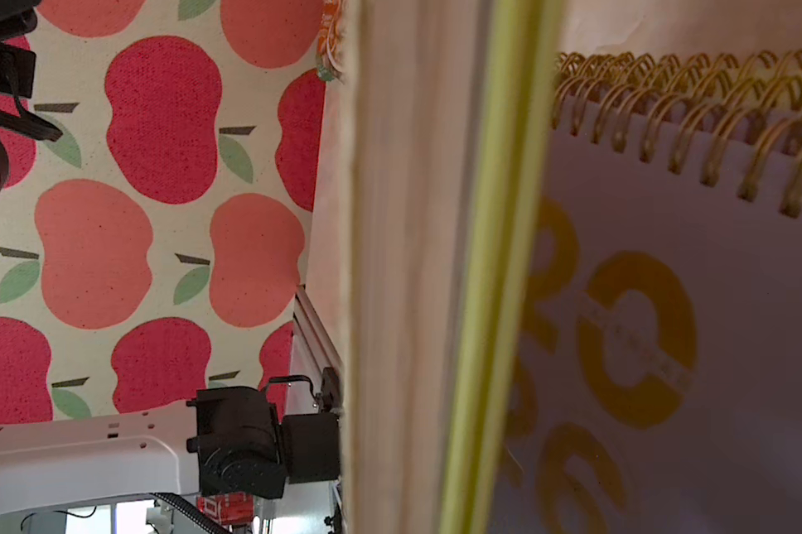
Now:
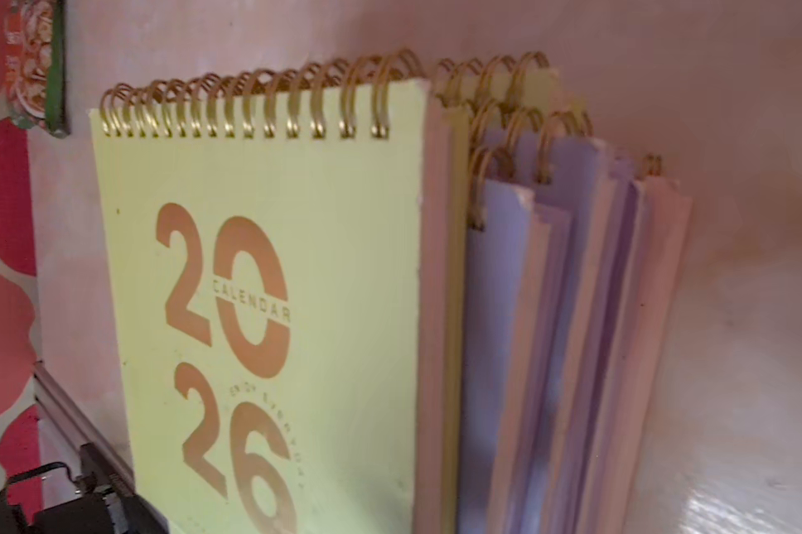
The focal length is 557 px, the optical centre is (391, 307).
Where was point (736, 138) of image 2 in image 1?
out of view
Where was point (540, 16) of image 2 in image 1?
out of view
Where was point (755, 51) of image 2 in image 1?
out of view
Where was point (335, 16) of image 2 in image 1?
out of view
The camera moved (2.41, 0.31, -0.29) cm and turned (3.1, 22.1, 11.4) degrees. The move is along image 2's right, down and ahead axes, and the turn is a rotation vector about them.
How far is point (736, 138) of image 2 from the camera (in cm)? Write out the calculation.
Same point in image 1: out of view, so can't triangulate
Estimated depth: about 13.7 cm
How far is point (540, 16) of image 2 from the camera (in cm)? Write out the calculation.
Same point in image 1: out of view, so can't triangulate
Estimated depth: about 17.0 cm
